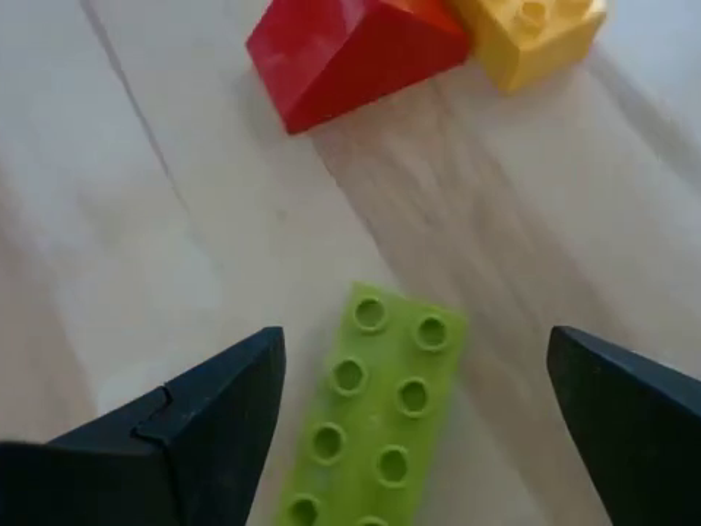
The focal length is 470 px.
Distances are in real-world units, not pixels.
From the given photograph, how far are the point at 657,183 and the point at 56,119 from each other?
0.191 metres

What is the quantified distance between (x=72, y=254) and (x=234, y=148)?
0.057 m

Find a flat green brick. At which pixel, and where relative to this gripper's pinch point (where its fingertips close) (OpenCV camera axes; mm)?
(378, 409), offset (-10, 15, 4)

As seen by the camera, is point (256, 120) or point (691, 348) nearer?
point (691, 348)

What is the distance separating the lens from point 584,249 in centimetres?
13.5

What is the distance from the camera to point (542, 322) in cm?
12.9

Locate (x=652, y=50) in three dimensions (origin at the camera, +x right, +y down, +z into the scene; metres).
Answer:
(0.103, -0.073, 0.154)

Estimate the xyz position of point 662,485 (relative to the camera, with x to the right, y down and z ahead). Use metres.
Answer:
(0.047, 0.034, 0.068)

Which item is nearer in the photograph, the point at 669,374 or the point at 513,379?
the point at 669,374

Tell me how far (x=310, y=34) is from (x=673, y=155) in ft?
0.385

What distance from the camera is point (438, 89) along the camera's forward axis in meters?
0.153

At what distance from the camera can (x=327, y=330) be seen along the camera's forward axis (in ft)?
0.433

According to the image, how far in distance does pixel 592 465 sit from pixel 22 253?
0.159 m

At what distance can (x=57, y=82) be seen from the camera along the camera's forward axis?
0.162 metres

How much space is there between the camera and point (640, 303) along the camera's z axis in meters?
0.129

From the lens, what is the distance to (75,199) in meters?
0.148

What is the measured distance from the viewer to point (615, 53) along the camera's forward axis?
154 millimetres

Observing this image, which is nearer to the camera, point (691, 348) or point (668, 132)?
point (691, 348)
